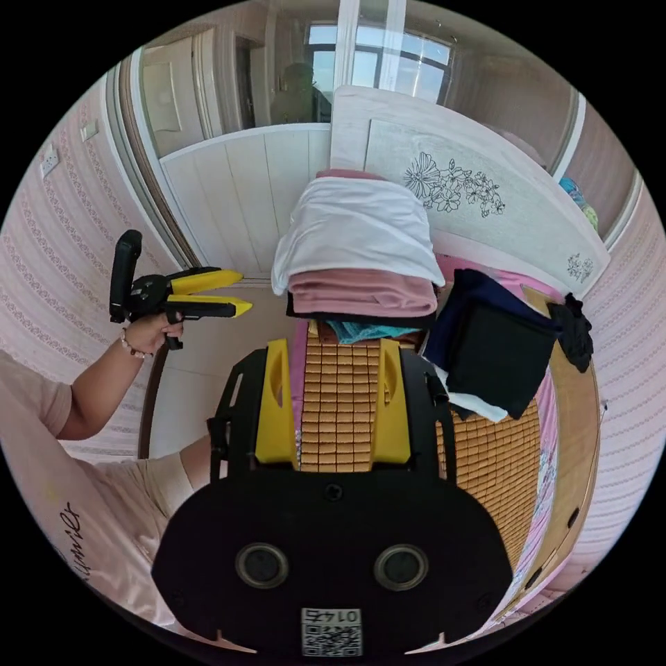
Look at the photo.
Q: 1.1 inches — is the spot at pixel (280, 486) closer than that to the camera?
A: No
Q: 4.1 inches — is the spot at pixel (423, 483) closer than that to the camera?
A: Yes
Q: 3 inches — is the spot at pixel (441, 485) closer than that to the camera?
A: Yes
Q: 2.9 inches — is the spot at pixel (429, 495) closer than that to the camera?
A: Yes
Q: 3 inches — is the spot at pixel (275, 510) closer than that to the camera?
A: Yes
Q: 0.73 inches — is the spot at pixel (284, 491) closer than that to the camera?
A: No
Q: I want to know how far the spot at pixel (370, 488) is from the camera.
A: 1.7 inches
